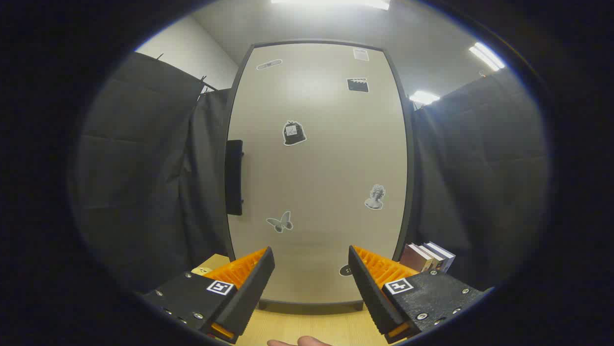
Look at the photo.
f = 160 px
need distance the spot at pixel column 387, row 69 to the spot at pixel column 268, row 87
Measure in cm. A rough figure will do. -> About 28 cm.
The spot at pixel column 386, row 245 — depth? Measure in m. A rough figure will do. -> About 0.27 m.
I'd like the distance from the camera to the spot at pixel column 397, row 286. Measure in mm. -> About 58 mm.
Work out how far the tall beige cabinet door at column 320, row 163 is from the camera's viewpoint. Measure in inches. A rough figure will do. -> About 11 in.
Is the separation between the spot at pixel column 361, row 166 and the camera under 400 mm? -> Yes.
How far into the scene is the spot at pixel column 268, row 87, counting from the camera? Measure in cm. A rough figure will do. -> About 29 cm.
